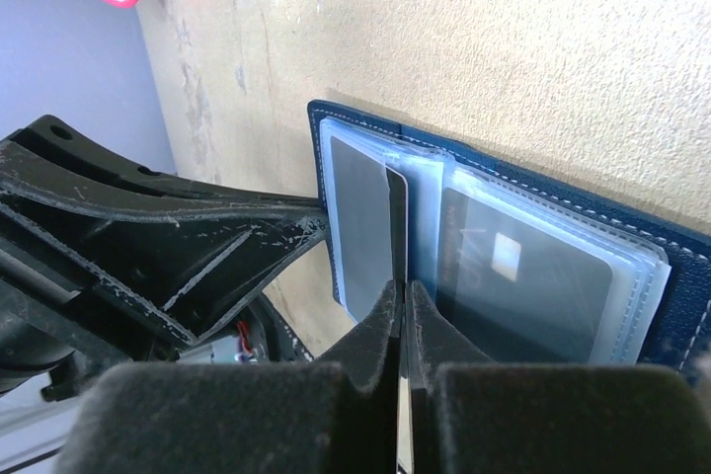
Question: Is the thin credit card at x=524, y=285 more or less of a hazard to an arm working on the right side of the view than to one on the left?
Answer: more

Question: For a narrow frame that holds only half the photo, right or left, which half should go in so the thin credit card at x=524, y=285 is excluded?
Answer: left

